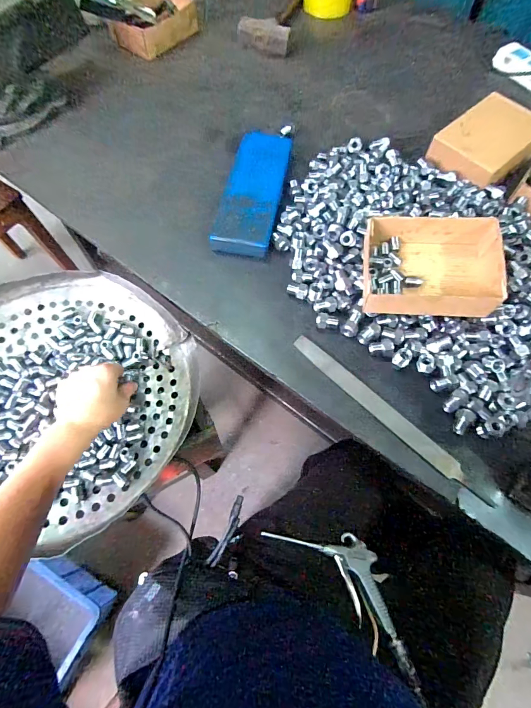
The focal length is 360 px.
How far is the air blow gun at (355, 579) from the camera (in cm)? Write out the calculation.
Opposite edges: (261, 532), (426, 705)
Real size ~ 33.3 cm
Apparent size = sqrt((426 - 261)**2 + (705 - 532)**2) = 239 px
Depth = focal length * real size / apparent size = 360 * 33.3 / 239 = 50.2 cm
